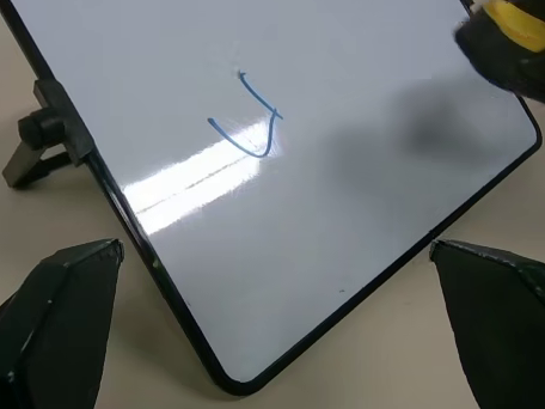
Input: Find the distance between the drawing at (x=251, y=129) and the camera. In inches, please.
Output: Maybe 8 in.
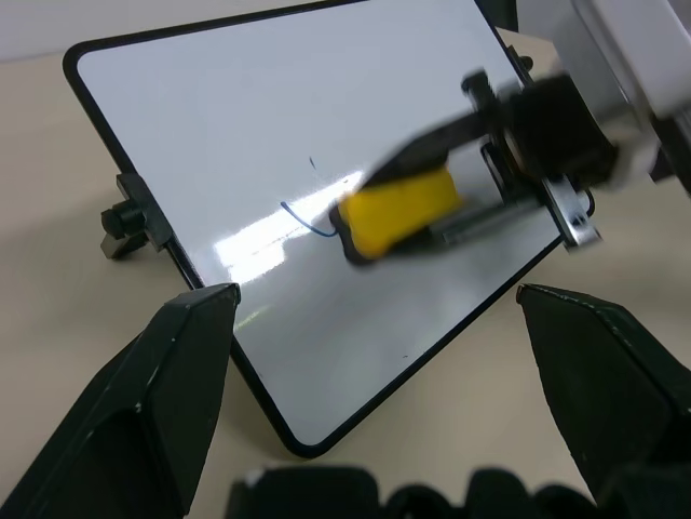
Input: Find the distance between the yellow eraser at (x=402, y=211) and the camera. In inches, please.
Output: Maybe 8 in.
